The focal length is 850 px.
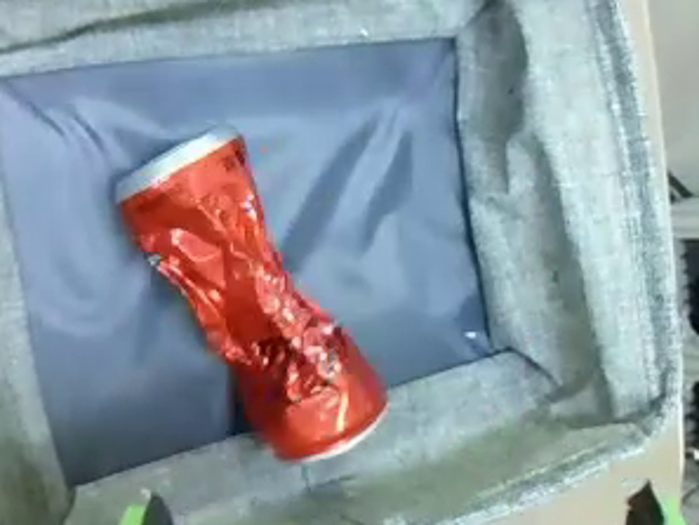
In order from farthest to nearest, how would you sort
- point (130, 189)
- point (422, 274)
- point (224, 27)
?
point (422, 274)
point (224, 27)
point (130, 189)

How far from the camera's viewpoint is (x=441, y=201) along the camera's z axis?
0.388m

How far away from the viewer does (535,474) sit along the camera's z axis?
0.330 m

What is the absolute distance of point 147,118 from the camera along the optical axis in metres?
0.322

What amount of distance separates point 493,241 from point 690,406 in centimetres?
132.7

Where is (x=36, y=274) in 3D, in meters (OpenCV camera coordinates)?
(-0.117, 0.004, 0.305)

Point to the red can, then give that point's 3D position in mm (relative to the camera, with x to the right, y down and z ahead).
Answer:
(250, 295), at (-35, 11, 298)

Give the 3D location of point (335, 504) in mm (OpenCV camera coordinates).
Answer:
(-6, 99, 339)

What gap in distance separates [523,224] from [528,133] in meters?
0.045

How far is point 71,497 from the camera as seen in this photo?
12.15 inches

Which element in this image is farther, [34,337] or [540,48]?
[540,48]

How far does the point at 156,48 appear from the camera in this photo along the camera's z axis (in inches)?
12.48

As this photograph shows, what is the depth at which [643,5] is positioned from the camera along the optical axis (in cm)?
47.0

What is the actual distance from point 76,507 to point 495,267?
213 mm

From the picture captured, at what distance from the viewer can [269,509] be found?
0.340 metres

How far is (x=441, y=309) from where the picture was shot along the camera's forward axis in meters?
0.392

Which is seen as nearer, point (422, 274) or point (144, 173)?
point (144, 173)

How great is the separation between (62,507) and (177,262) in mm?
106
